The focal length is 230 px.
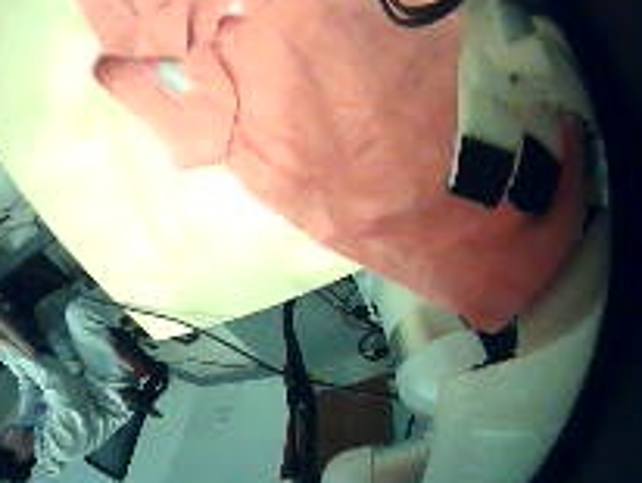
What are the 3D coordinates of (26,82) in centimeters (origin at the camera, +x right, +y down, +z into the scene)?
(-34.1, -22.7, 8.8)

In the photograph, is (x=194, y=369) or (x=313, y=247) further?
(x=194, y=369)

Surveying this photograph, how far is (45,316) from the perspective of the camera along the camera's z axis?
1.855ft

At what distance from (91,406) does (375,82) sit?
133.4cm

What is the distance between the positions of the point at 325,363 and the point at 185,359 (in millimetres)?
1462

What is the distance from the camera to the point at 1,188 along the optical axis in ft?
1.82

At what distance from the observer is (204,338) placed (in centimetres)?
140.8

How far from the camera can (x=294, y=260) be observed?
0.29 metres

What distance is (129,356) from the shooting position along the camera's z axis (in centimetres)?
75.4

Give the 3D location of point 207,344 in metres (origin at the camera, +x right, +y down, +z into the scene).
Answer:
(-0.730, 0.756, 1.449)

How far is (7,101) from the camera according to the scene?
8.0 centimetres

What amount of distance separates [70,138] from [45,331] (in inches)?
49.36

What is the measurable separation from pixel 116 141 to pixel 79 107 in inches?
2.82

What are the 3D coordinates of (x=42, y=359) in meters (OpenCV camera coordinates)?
(-0.958, 0.519, 0.381)

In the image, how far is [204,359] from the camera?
1550 mm

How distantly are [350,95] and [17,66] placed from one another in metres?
0.43

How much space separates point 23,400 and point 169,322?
124.0 centimetres

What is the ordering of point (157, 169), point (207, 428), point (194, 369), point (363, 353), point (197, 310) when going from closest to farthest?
point (157, 169)
point (197, 310)
point (363, 353)
point (207, 428)
point (194, 369)

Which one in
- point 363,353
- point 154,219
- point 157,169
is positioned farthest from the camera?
point 363,353

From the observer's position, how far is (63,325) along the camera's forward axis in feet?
2.05

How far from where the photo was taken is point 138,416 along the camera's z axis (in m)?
0.71

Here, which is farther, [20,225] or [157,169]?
[20,225]
